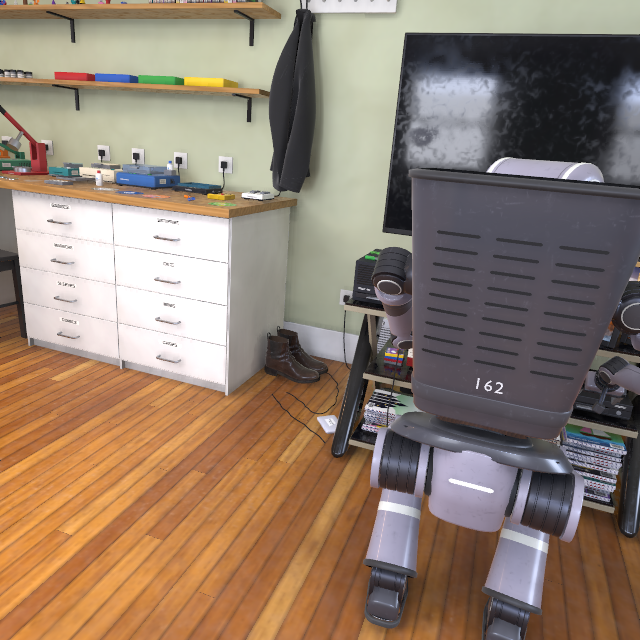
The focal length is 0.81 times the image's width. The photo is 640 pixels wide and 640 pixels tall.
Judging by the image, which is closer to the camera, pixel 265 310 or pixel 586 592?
pixel 586 592

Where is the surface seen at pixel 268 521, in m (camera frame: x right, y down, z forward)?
(-0.158, 0.617, 1.594)

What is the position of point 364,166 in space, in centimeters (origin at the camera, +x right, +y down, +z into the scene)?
(21.5, -74.3, 252.0)

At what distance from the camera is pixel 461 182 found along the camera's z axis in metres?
0.80

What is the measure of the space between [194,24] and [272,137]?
78.3cm

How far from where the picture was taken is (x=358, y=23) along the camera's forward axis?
2.36m

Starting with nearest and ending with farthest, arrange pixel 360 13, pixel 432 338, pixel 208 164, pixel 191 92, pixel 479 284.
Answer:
pixel 479 284
pixel 432 338
pixel 360 13
pixel 191 92
pixel 208 164

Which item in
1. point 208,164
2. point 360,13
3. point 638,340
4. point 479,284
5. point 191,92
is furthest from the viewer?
point 208,164

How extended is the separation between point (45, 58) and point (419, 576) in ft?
10.70

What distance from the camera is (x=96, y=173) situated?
2.67 metres

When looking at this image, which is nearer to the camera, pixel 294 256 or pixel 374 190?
pixel 374 190

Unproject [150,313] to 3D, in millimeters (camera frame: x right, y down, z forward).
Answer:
(-771, -30, 2369)

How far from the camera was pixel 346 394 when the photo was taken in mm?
2003

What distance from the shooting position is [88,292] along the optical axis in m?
2.46

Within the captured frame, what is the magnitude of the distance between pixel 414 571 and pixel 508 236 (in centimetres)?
86.6

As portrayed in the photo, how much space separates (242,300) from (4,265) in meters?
1.30

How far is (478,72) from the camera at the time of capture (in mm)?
1802

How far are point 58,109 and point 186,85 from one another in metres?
1.03

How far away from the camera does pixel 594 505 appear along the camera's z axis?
5.415 ft

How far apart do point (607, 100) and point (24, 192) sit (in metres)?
2.43

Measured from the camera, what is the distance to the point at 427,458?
40.83 inches

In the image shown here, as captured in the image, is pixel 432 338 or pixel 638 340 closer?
pixel 432 338

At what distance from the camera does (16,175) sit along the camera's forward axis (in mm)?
2679
